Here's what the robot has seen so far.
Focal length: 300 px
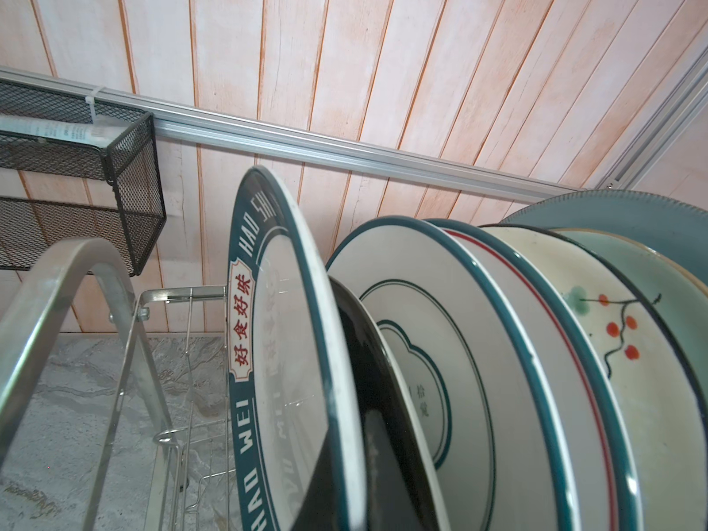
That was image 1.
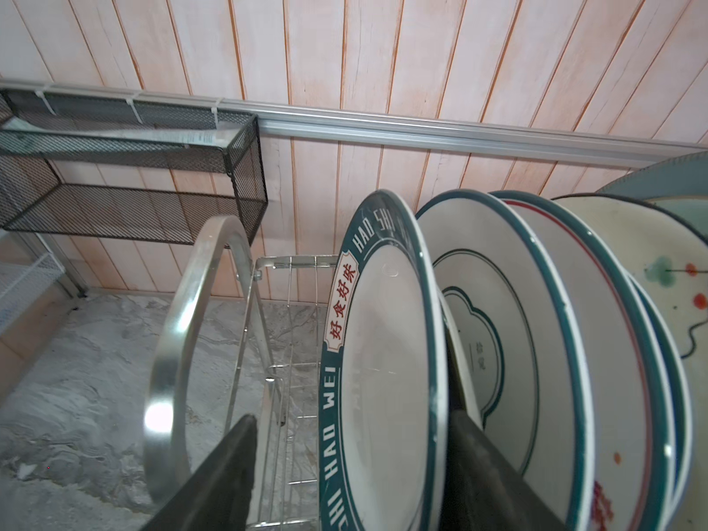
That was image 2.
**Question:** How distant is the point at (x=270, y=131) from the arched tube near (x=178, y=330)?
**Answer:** 34.4 cm

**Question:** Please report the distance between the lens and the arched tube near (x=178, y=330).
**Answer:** 13.4 cm

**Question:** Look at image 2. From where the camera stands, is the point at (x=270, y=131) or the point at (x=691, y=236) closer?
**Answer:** The point at (x=691, y=236)

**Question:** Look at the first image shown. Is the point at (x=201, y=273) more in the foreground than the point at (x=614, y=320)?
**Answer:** No

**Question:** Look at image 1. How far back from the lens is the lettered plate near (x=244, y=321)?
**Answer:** 21.3 cm

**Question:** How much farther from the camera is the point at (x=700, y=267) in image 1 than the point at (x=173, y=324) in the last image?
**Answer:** 2.5 cm

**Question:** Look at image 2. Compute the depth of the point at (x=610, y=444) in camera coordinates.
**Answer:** 10.8 cm

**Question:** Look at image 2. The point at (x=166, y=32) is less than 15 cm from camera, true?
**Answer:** No

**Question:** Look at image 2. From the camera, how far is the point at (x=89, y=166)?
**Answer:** 48.1 cm

